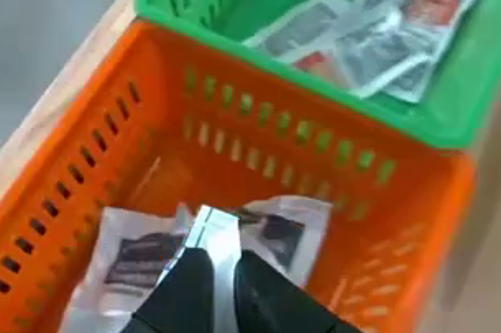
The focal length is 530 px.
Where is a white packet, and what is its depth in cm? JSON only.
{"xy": [436, 7], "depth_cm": 21.9}
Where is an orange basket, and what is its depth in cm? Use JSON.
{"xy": [188, 130], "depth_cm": 20.5}
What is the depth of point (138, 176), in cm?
20.3
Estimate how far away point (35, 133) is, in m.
0.220
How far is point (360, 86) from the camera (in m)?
0.212
